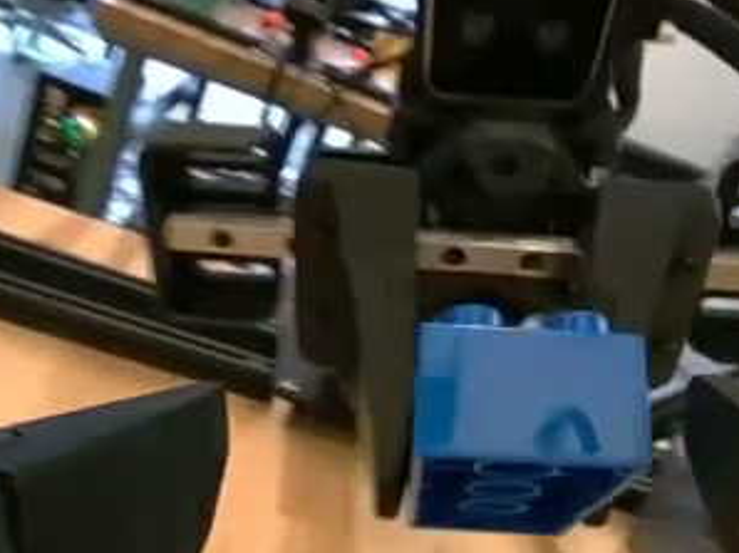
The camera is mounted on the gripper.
**check: width of the blue block at 531,393 < 0.6 inches?**
no

**What's the camera's distance to the blue block at 531,393?**
about 5 inches

